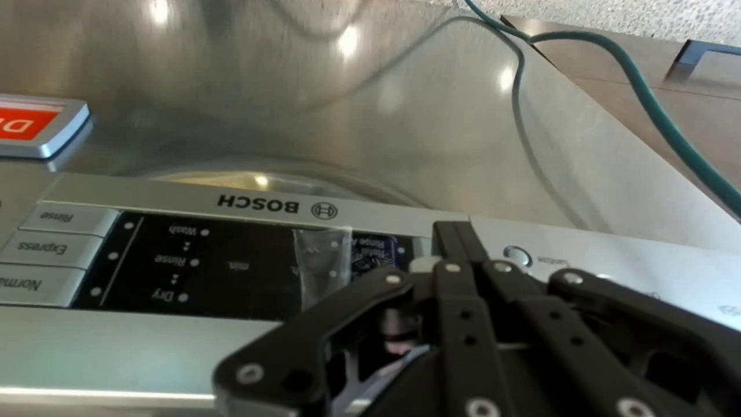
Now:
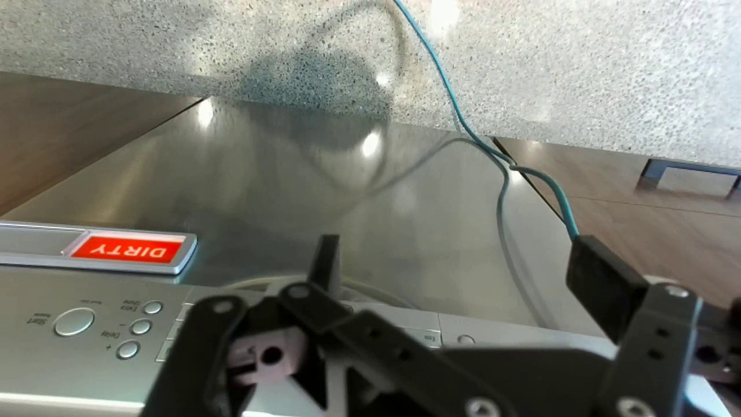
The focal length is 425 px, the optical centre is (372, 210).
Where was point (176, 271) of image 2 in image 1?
[44, 153]
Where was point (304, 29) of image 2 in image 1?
out of view
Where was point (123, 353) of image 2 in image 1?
out of view
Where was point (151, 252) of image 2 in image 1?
[7, 125]
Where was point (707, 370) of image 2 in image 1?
on the gripper
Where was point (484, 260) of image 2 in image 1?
[512, 148]
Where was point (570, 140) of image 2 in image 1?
[586, 24]
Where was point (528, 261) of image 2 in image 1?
[568, 150]
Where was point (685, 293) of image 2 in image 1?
on the gripper
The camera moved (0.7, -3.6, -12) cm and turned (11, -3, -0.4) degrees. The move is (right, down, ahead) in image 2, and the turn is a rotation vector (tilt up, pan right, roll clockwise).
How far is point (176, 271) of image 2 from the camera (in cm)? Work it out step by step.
Match in image 1: (44, 153)
Lens distortion: small
Corrected for the turn = (44, 153) rotated by (-11, 3, 0.4) degrees = (81, 233)
Shift in x = 81 - 176 = -95 px
Pixels from centre = 81 - 372 = -291 px
Depth = (focal length * move right - pixels from centre * move ahead) / shift = (425 * 0.7 - (-291) * (-12)) / (-95) = (297.5 - 3492) / (-95) = -3194.5 / (-95) = 33.6 cm
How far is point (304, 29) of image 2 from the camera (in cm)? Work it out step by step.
Match in image 1: out of view, so can't triangulate
Depth by eye: about 88.3 cm
